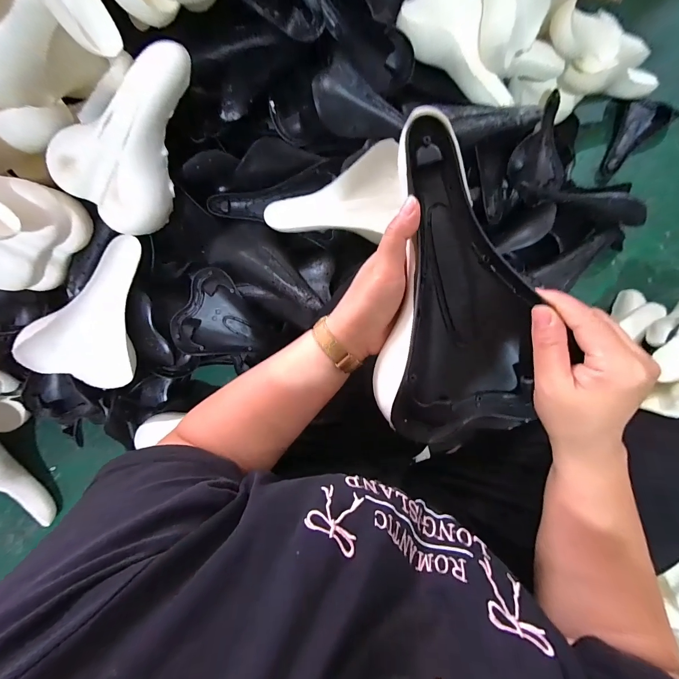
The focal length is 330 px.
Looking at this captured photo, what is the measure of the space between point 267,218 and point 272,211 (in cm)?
1.5

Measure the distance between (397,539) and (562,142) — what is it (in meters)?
0.958

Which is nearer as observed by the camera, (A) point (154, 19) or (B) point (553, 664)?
(B) point (553, 664)

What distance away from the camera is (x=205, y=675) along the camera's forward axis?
0.435 ft

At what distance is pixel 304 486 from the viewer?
23.8 cm

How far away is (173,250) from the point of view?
22.71 inches

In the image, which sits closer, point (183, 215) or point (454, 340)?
point (454, 340)

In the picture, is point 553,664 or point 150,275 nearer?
point 553,664

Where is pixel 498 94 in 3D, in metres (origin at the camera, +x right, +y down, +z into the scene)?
(0.300, -0.460, 0.621)

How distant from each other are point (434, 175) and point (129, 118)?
1.354 feet

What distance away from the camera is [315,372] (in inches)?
11.17

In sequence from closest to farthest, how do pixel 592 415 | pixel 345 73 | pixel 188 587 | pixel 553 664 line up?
1. pixel 188 587
2. pixel 553 664
3. pixel 592 415
4. pixel 345 73

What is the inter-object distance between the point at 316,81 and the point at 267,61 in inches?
4.44

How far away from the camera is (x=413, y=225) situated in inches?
10.13

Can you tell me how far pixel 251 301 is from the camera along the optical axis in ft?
1.965

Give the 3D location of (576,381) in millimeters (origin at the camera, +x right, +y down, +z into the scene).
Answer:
(167, 29, 234)

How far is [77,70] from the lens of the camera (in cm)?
49.6

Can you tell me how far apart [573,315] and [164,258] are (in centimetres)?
59.0

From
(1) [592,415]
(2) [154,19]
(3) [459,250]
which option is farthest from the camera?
(2) [154,19]

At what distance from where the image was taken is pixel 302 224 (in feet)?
1.841

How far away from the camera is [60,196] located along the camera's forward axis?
0.481 meters

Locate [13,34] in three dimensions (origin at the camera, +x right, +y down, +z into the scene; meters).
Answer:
(-0.408, -0.382, 0.413)

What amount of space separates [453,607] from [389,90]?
71.3 cm
